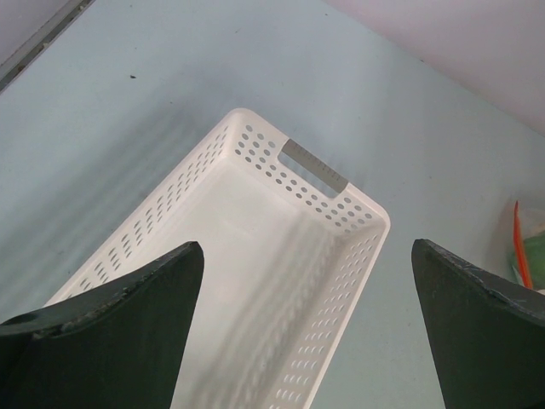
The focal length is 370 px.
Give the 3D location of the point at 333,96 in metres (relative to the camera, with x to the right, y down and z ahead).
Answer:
(0.093, -0.164, 0.550)

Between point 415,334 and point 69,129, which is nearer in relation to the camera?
point 69,129

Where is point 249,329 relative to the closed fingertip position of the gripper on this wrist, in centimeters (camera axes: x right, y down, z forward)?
(-3.7, 11.0, 23.4)

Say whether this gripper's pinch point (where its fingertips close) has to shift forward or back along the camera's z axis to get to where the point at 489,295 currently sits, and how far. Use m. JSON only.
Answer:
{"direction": "back", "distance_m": 0.065}

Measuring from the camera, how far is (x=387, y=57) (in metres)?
0.629

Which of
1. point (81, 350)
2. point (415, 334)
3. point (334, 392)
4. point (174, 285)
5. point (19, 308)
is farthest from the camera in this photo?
point (415, 334)

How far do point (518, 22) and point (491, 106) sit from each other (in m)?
0.162

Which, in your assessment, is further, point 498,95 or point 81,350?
point 498,95

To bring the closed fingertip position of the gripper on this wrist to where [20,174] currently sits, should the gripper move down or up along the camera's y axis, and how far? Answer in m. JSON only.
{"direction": "up", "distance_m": 0.048}

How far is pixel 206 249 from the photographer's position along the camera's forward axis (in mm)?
401

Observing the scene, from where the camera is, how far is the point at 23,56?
43.0 centimetres

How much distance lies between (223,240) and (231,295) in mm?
60

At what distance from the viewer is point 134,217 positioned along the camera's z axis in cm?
31.3

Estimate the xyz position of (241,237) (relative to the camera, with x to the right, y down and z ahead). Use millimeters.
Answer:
(-34, 37, 418)

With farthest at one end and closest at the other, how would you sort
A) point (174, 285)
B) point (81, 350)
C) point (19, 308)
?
point (19, 308), point (174, 285), point (81, 350)

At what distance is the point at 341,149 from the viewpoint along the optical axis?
517 mm

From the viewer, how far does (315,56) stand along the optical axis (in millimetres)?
572

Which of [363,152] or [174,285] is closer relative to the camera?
[174,285]

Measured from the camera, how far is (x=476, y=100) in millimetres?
666

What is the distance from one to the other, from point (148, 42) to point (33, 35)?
0.121 metres

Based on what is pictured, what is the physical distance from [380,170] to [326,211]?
14.2 cm

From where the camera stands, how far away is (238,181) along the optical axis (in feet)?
1.447

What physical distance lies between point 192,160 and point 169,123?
0.374 ft

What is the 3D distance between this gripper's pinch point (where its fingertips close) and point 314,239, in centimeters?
29.9

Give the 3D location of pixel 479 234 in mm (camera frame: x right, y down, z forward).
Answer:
(322, 47, 538)

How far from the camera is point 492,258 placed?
527 mm

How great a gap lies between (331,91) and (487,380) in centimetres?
51.9
